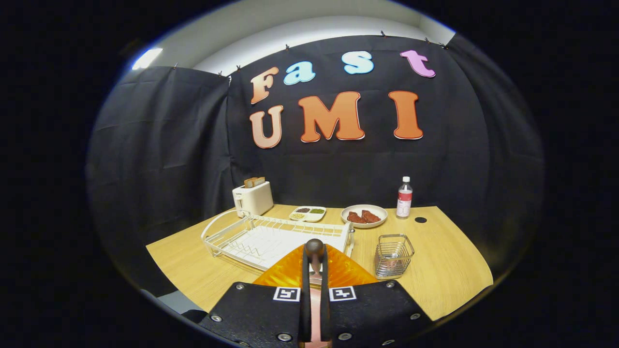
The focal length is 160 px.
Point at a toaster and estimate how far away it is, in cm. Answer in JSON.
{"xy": [252, 198], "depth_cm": 64.3}
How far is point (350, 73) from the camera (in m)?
0.667
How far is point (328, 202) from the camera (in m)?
0.858
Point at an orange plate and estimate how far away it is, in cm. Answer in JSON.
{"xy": [286, 273], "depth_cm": 9.2}
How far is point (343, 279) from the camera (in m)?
0.083
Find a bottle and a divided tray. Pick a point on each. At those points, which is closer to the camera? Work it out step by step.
Bottle: at (404, 197), depth ~ 53.0 cm
Divided tray: at (307, 213), depth ~ 68.9 cm
Depths: 53.0 < 68.9
Answer: bottle
